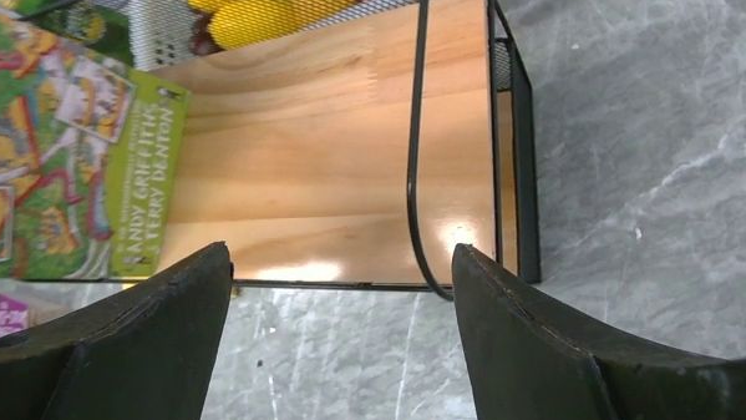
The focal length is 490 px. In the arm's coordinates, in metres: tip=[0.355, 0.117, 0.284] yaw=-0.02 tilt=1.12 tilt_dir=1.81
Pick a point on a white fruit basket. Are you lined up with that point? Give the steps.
White fruit basket: pixel (161, 42)
Going straight down, the gripper lands at: (447, 267)
Offset right in the image ≈ -0.308 m
Offset up in the image ≈ 0.226 m
Image right, in the arm's axes = (cos(yaw), sin(yaw)) = (cos(-0.02), sin(-0.02)) = (1.000, -0.020)
Image up, in the arm's axes = (-sin(yaw), cos(yaw)) = (0.020, 1.000)
Move = offset right × image right + offset up × image up = -0.308 × (1.000, -0.020) + 0.226 × (0.020, 1.000) = (-0.303, 0.232) m
New position = tip + move = (0.355, 0.117) + (-0.303, 0.232) = (0.052, 0.349) m
Length of the move = √((-0.303)² + 0.232²) = 0.382 m
Lined up (within 0.02 m)? 0.382 ≥ 0.02, so no
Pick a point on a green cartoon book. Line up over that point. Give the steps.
Green cartoon book: pixel (66, 136)
Going straight down, the gripper lands at: (447, 267)
Offset right in the image ≈ -0.180 m
Offset up in the image ≈ 0.069 m
Image right, in the arm's axes = (cos(yaw), sin(yaw)) = (cos(-0.02), sin(-0.02)) = (1.000, -0.020)
Image up, in the arm's axes = (-sin(yaw), cos(yaw)) = (0.020, 1.000)
Move = offset right × image right + offset up × image up = -0.180 × (1.000, -0.020) + 0.069 × (0.020, 1.000) = (-0.179, 0.073) m
New position = tip + move = (0.355, 0.117) + (-0.179, 0.073) = (0.176, 0.190) m
Length of the move = √((-0.179)² + 0.073²) = 0.193 m
Already lined up (within 0.02 m)? 0.193 ≥ 0.02, so no
